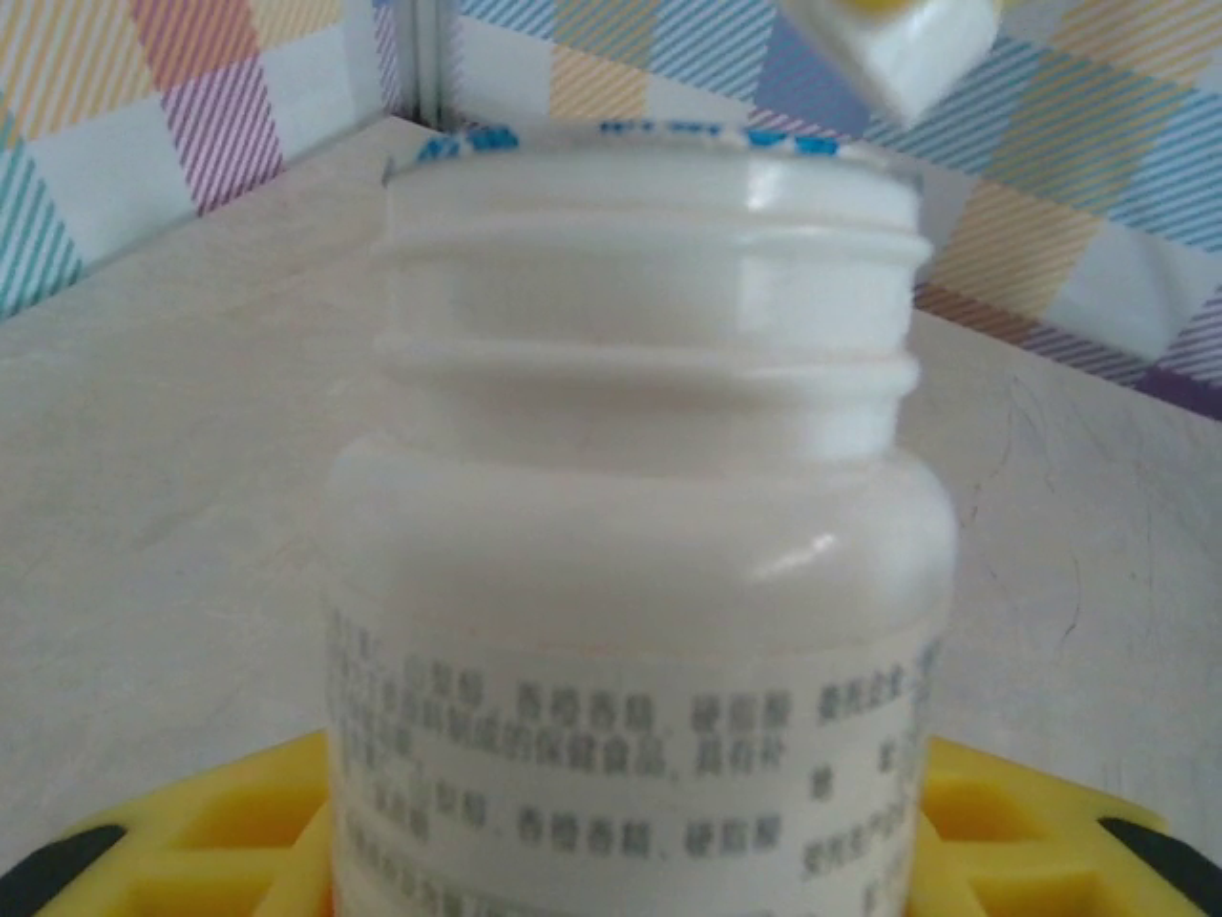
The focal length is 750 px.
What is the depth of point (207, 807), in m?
0.065
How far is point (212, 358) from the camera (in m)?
0.424
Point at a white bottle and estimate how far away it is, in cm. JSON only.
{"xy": [642, 549], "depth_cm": 4.6}
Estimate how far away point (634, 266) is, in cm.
4.6
